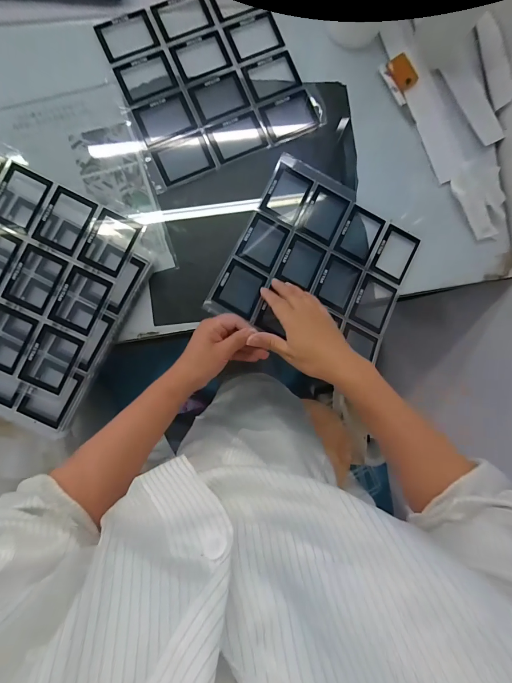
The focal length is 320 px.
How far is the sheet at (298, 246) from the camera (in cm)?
50.5
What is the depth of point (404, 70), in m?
0.532
